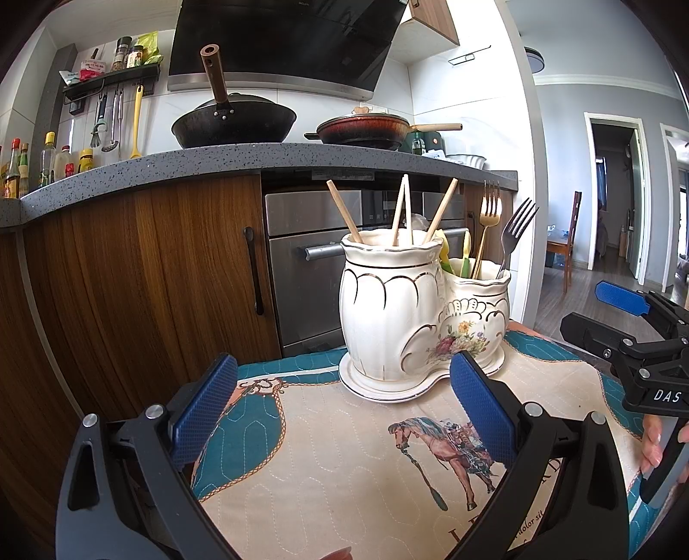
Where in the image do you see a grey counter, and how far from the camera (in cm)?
[215, 159], 33.1 cm

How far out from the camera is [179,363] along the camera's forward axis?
0.391 metres

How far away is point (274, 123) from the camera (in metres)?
0.589

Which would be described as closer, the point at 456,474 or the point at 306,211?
the point at 456,474

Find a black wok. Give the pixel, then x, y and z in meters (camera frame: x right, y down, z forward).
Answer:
(234, 120), at (-0.245, -0.374, 0.496)

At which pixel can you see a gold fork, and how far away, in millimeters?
[488,215], 273 millimeters

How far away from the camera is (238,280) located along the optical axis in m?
0.424

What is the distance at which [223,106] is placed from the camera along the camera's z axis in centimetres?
45.0

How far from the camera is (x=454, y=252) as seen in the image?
73.1 cm

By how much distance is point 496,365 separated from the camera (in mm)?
235

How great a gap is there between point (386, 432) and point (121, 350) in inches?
17.06

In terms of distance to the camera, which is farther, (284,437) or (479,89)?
(479,89)

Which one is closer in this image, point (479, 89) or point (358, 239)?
point (358, 239)

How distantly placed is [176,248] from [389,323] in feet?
1.134

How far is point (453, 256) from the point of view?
734 millimetres

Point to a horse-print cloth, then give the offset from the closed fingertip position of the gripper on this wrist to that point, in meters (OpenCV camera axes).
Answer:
[353,456], offset (0.010, 0.101, 0.045)

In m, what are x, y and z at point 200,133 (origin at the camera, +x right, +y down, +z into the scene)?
(-0.336, -0.357, 0.499)

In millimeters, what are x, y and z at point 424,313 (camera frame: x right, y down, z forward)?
(63, 23, 191)

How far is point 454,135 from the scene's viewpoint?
1080 millimetres

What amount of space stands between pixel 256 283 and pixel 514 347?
0.400 m

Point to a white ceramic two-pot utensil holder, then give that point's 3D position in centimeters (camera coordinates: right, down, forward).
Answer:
[413,327], at (5.4, 3.3, 19.1)

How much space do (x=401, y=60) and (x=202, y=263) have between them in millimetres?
1527
